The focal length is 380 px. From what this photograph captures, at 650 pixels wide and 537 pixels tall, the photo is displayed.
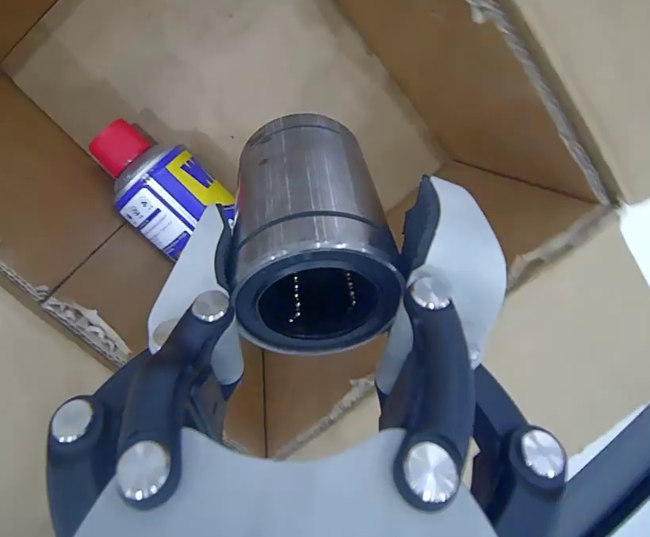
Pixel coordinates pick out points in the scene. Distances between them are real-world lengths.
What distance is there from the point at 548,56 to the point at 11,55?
0.342m

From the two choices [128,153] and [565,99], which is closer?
[565,99]

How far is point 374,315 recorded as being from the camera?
0.395ft

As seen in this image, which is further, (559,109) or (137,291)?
(137,291)

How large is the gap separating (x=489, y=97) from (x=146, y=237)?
0.240 metres

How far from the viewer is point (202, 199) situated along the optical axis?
9.99 inches

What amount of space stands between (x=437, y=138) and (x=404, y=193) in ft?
0.178

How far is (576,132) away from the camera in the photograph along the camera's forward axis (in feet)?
0.536

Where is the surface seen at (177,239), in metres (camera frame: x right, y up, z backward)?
(-0.102, 0.019, -0.251)

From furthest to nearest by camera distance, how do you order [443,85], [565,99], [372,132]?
[372,132], [443,85], [565,99]

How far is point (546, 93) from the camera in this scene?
15.6cm

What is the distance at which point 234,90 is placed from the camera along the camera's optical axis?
0.272 metres

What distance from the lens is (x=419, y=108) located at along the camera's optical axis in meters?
0.290

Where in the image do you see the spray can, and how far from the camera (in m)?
[158, 187], 0.238 m

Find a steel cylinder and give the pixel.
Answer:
(301,171)

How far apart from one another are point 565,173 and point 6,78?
37.5cm

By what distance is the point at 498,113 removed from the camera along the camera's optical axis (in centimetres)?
19.8

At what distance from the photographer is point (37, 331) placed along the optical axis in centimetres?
16.6

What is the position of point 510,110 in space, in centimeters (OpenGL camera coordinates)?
(9.3, 7.9, -18.5)
